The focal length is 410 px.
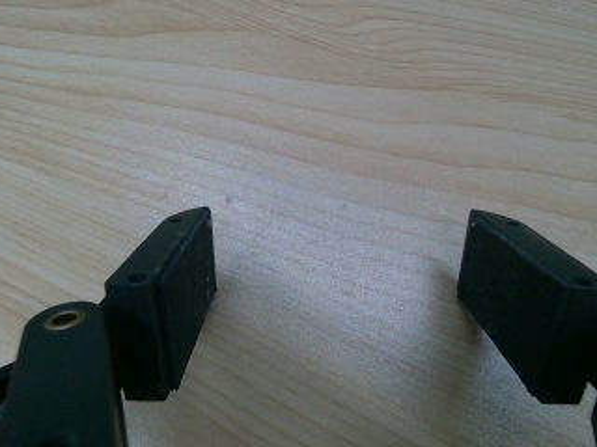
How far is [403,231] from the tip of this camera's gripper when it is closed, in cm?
1.9

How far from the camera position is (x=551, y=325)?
6.4cm

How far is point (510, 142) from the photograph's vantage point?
0.13 metres

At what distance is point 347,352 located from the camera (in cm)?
9.7

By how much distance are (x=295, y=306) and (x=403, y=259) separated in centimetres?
3.2

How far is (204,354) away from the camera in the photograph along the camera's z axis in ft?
0.32

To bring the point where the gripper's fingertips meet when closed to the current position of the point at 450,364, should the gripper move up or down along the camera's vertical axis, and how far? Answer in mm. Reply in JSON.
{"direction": "down", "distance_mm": 27}

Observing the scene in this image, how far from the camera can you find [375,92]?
138 millimetres

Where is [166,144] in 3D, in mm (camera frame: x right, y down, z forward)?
(-41, -25, 129)

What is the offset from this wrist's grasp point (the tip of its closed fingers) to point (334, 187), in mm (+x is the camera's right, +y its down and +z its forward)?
(0, -17, 8)

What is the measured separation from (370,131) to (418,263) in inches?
1.84

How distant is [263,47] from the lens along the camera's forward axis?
15.0 centimetres

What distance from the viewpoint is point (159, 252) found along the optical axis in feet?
0.22

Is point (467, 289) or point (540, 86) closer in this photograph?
point (467, 289)

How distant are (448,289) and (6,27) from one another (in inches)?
7.33

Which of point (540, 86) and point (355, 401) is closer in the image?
point (355, 401)

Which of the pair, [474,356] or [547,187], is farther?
[547,187]

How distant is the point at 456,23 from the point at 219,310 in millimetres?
139

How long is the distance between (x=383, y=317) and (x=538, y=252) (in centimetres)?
4.1

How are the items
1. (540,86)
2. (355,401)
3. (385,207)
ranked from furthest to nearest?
(540,86), (385,207), (355,401)

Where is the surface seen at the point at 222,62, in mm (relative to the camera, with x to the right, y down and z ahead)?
(-27, -58, 146)

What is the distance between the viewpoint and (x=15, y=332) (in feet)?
0.33

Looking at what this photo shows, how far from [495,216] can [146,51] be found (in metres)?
0.13

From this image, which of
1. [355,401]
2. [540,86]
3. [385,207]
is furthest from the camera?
[540,86]

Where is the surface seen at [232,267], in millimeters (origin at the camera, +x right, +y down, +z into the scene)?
(-18, 12, 108)

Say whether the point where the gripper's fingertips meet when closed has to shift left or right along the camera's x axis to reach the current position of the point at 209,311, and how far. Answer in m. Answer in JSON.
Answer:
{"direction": "left", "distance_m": 0.033}

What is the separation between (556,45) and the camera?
14.8 cm
